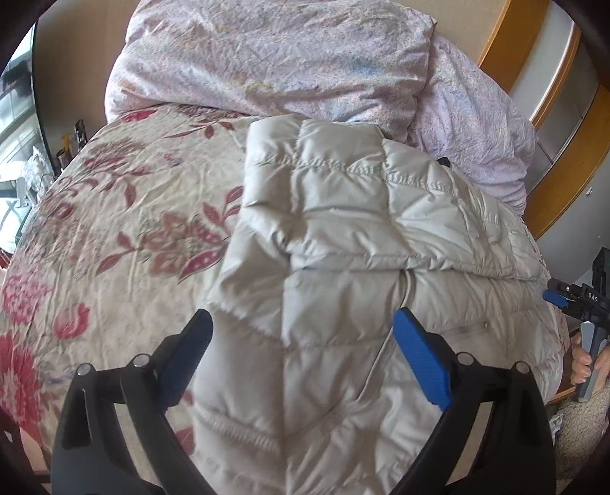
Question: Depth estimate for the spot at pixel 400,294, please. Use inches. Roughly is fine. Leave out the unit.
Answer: 7

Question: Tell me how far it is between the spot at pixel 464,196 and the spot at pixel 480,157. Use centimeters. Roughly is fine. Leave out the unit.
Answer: 35

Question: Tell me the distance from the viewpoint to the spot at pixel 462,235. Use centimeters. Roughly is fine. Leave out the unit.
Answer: 20

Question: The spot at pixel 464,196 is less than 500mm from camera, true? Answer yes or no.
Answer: Yes.

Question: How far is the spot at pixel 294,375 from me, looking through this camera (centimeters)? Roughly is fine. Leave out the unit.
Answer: 13

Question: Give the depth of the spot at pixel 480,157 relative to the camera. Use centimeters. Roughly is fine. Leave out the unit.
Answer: 43

